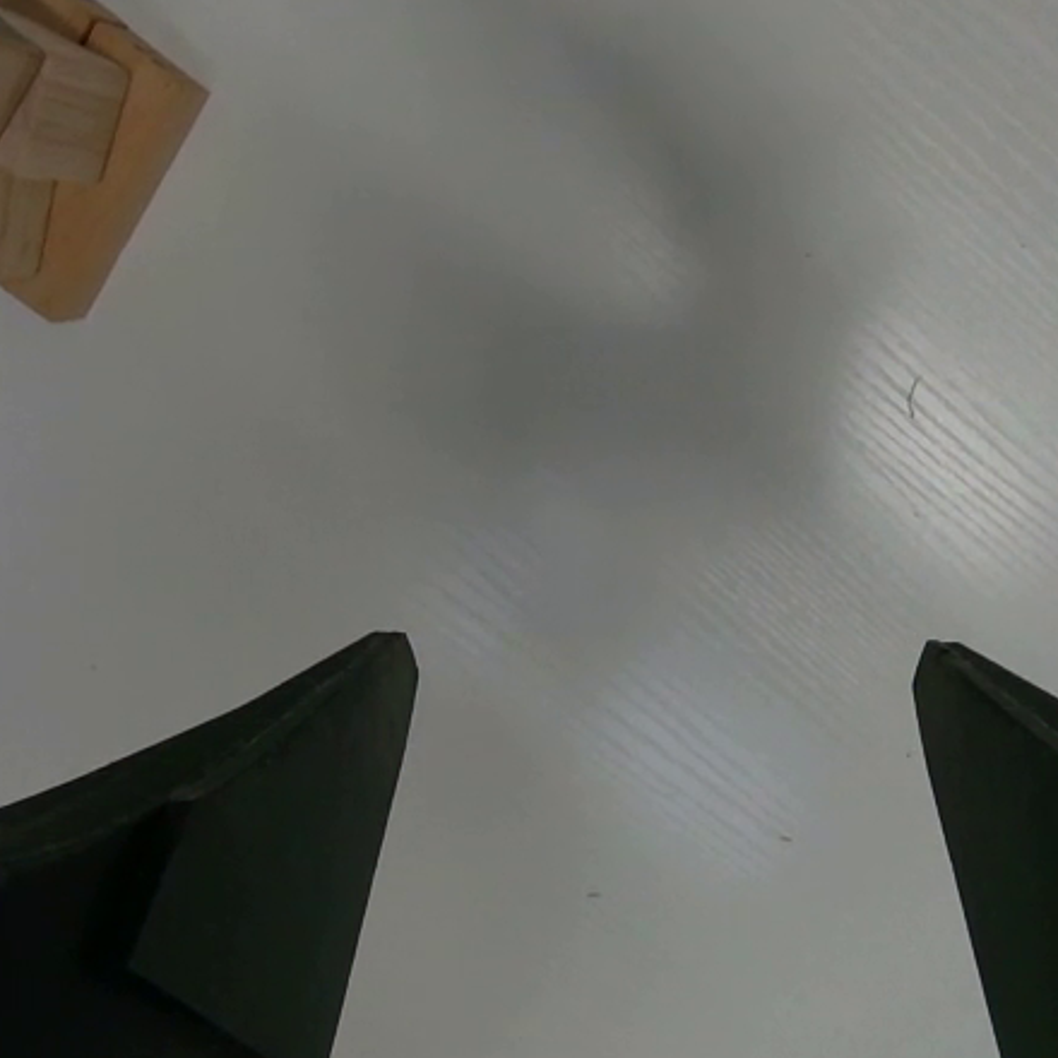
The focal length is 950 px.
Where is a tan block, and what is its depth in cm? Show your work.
Position in the image: (61, 131)
Edge pixels: (55, 178), (65, 41)
Size in the image = sqrt((65 - 55)^2 + (178 - 41)^2) = 137 px
Physical size ≈ 3.1 cm
Distance = focal length * physical size / size in the image = 950 * 3.1 / 137 = 21.5 cm
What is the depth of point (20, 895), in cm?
6.1
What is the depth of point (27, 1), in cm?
22.8
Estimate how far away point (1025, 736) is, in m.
0.103
